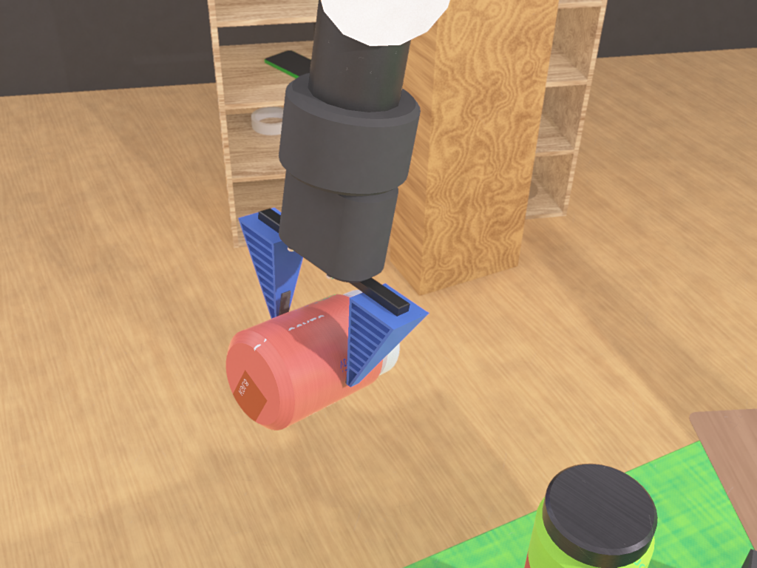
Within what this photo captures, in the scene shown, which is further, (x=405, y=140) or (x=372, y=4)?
(x=405, y=140)

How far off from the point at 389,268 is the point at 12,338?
0.755 m

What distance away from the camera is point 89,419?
146.7 centimetres

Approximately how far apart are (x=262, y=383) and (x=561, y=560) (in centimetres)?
19.2

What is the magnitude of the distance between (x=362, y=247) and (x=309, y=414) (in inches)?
4.57

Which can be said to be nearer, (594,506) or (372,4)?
(372,4)

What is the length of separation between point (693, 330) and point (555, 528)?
1371mm

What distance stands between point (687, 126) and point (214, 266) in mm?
1369

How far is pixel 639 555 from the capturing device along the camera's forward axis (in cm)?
41.5

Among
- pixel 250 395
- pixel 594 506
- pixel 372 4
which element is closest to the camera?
pixel 372 4

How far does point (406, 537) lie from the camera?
1.296 m

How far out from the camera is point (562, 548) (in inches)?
16.56

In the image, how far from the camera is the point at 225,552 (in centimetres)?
126.8

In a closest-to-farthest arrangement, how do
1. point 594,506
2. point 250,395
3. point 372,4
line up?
point 372,4, point 594,506, point 250,395

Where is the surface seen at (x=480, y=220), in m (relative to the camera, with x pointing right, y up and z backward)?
(0.202, 0.127, -1.695)

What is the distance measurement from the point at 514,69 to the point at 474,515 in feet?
2.524

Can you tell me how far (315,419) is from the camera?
1.479 metres

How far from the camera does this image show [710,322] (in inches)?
67.13

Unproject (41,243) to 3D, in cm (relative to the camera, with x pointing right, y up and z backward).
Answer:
(-73.3, 8.8, -186.2)

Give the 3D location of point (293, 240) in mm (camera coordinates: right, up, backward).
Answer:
(-48, 25, -487)

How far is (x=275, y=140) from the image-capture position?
1.883m

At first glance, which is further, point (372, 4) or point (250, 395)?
point (250, 395)

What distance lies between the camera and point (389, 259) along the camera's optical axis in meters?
1.845
